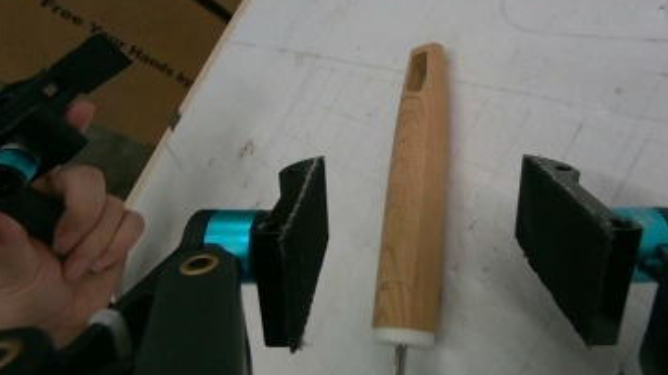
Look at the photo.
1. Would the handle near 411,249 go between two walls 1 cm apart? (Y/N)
N
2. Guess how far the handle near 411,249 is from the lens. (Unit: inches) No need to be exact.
5 in
